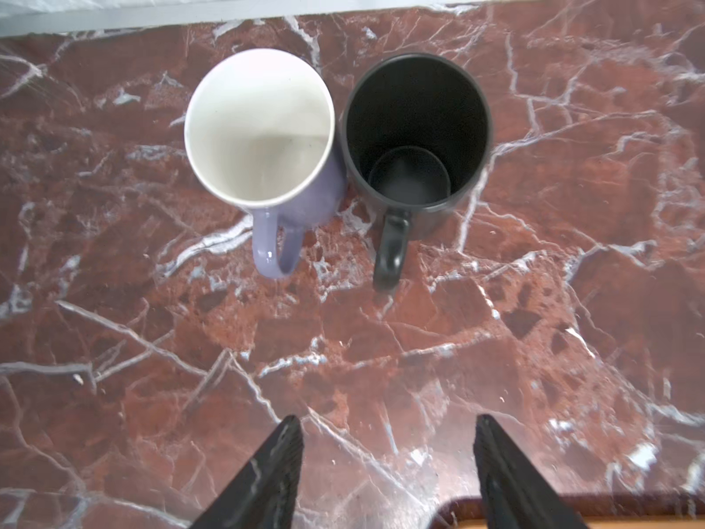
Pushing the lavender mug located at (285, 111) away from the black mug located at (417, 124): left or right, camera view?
left
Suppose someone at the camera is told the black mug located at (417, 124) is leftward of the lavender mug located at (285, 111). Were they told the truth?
no
